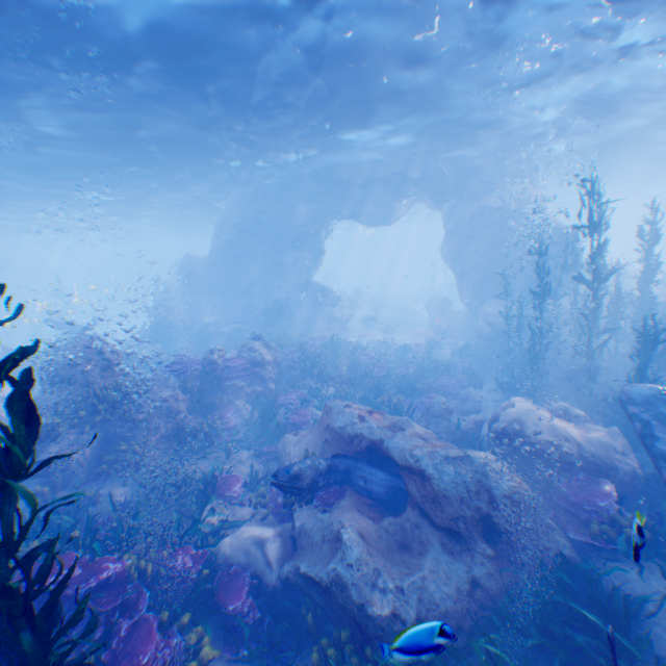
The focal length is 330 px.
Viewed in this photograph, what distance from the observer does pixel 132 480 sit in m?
9.48

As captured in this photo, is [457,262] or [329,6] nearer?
[329,6]

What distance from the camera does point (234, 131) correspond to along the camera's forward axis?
1552 centimetres

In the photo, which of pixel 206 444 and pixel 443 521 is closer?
pixel 443 521

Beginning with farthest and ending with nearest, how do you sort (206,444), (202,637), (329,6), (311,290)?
1. (311,290)
2. (206,444)
3. (329,6)
4. (202,637)

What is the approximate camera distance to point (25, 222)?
31.0m

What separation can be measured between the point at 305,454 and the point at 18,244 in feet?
178

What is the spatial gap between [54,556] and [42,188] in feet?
88.8

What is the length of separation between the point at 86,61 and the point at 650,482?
19.4 meters

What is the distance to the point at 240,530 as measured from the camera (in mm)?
8000

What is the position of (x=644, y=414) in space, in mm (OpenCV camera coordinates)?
(7093, 1859, 7578)

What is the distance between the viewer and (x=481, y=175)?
21859 mm

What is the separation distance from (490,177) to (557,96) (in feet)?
24.6

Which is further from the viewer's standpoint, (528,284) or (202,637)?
(528,284)

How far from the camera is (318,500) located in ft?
27.6

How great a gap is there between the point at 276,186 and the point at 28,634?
25160mm

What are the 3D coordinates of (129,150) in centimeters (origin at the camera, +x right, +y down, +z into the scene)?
(-1020, -915, 1669)

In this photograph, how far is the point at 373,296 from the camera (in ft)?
141

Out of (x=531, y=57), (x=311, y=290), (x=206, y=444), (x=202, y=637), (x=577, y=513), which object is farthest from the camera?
(x=311, y=290)

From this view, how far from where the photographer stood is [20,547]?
3031 mm

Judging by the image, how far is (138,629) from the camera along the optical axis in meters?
5.14

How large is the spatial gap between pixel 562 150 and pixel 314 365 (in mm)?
22182

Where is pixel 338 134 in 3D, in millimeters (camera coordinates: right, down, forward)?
(289, -9999, 16797)
